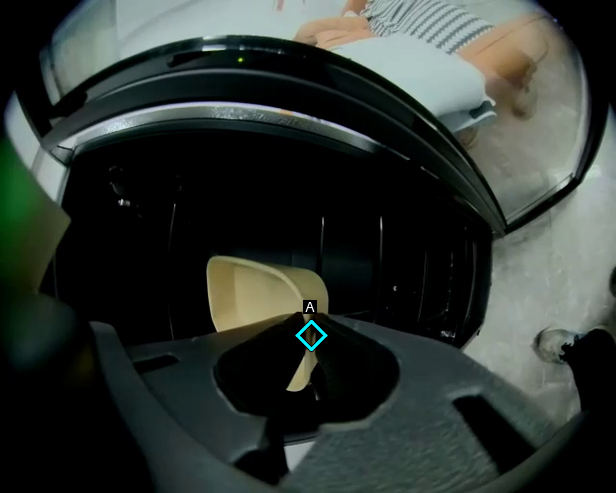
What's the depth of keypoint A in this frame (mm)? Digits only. 100
